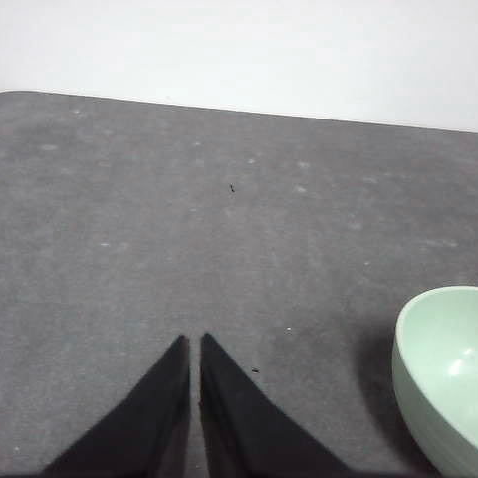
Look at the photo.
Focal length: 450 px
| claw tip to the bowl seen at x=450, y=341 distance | 22 cm. |
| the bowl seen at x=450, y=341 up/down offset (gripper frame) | 8 cm down. |
